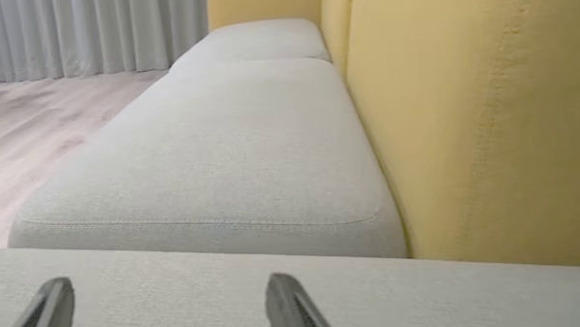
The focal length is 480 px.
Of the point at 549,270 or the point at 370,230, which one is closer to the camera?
the point at 549,270

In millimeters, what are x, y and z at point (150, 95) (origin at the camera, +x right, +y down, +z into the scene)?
(-356, -181, 1241)

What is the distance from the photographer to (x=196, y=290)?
1.295 feet

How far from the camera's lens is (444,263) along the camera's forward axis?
473mm

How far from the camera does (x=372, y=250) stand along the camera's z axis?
631mm

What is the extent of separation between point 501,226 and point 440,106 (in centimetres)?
14.9

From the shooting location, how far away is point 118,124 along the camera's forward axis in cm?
99.1

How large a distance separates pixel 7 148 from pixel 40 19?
6.739 ft

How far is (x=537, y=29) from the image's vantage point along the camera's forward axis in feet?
1.65

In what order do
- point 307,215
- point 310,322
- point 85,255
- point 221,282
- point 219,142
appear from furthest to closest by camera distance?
1. point 219,142
2. point 307,215
3. point 85,255
4. point 221,282
5. point 310,322

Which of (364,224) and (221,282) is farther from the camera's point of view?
(364,224)

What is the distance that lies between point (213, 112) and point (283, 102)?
0.505 feet

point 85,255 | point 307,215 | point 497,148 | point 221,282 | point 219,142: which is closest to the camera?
point 221,282

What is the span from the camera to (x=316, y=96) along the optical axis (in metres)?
1.12

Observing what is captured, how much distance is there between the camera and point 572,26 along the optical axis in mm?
496

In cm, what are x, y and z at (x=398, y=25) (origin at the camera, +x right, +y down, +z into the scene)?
(16.3, -21.5, 88.3)

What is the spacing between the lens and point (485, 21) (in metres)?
0.54

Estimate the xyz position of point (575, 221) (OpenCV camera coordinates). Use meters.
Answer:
(0.277, 0.062, 0.549)

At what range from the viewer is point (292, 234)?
61.4 centimetres

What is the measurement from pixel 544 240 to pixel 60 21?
3939mm

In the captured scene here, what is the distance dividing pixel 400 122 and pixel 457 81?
0.22 metres

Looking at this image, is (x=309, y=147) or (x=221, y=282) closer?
(x=221, y=282)

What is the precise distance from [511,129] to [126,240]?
44.3 centimetres
